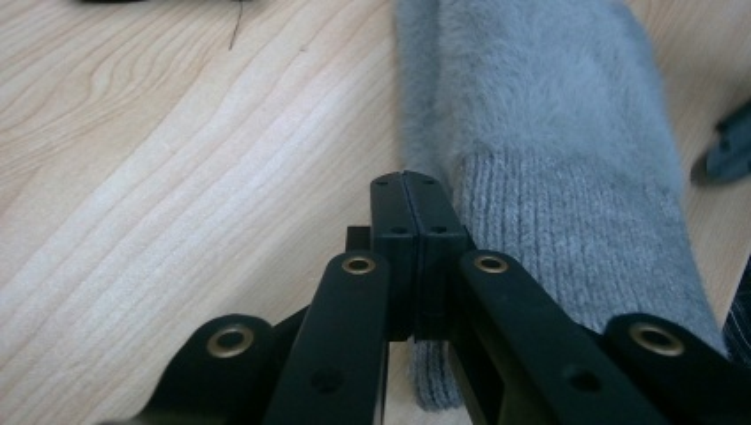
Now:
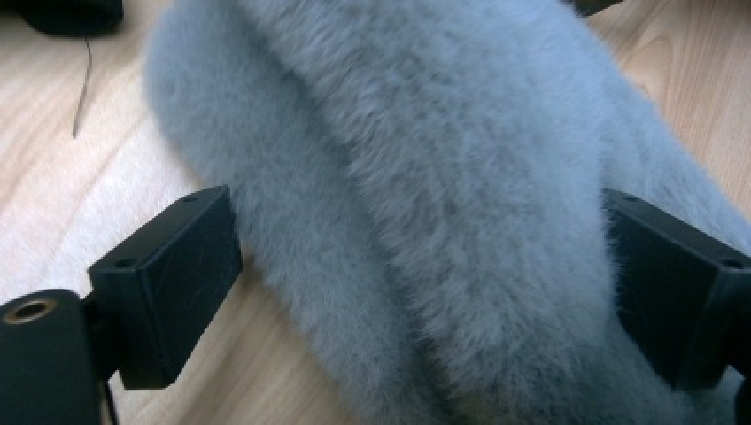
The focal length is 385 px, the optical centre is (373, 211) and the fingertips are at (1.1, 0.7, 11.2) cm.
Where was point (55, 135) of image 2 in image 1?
[220, 48]
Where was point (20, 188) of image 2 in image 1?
[201, 74]
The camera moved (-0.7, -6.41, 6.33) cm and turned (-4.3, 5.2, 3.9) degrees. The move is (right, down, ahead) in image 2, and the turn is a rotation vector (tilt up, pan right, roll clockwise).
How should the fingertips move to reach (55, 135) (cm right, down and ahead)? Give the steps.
Match in image 1: (220, 48)
Lens distortion: small
With the camera's turn undone = (220, 48) rotated by (4.3, -5.2, -3.9) degrees = (159, 18)
Disparity in y = 18 − 135 = -117 px
Pixels from centre = 18 − 211 = -193 px
Depth = (focal length × move down − pixels from centre × move ahead) / disparity = (385 × (-6.41) − (-193) × 6.33) / (-117) = (-2467.85 − (-1221.69)) / (-117) = -1246.16 / (-117) = 10.7 cm
Right of the camera ≈ -9.0 cm
Down from the camera ≈ -2.1 cm
From the fingertips = (right, down, depth) − fingertips = (-9.0, -2.1, 10.7) − (1.1, 0.7, 11.2) = (-10.1, -2.8, -0.5) cm
Between the fingers? no
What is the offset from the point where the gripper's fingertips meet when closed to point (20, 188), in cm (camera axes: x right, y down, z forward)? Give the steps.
Match in image 1: (201, 74)
Lens distortion: small
With the camera's turn undone = (201, 74) rotated by (4.3, -5.2, -3.9) degrees = (140, 47)
Disparity in y = 47 − 188 = -141 px
Pixels from centre = 47 − 211 = -164 px
Depth = (focal length × move down − pixels from centre × move ahead) / disparity = (385 × (-6.41) − (-164) × 6.33) / (-141) = (-2467.85 − (-1038.12)) / (-141) = -1429.73 / (-141) = 10.1 cm
Right of the camera = (x − centre x) × depth / focal length = (20 − 373) × 10.1 / 385 = -9.3 cm
Down from the camera = (y − centre y) × depth / focal length = (188 − 211) × 10.1 / 385 = -0.6 cm
From the fingertips = (right, down, depth) − fingertips = (-9.3, -0.6, 10.1) − (1.1, 0.7, 11.2) = (-10.4, -1.3, -1.1) cm
Between the fingers? no
